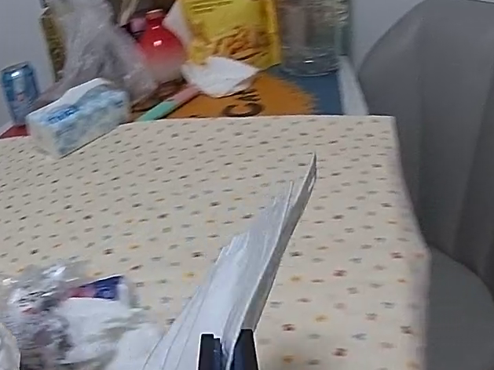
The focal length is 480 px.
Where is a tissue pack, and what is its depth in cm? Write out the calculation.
Location: (91, 109)
Edges: (65, 93), (92, 140)
Size in pixels = √((92 − 65)² + (140 − 93)²) = 54 px
Real size ≈ 8.2 cm
Depth = focal length × real size ÷ size in pixels = 480 × 8.2 ÷ 54 = 72.9 cm
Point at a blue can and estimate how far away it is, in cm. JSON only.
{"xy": [21, 92], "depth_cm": 81.4}
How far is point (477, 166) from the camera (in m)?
0.762
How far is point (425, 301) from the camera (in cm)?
37.4
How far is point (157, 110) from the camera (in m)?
0.767
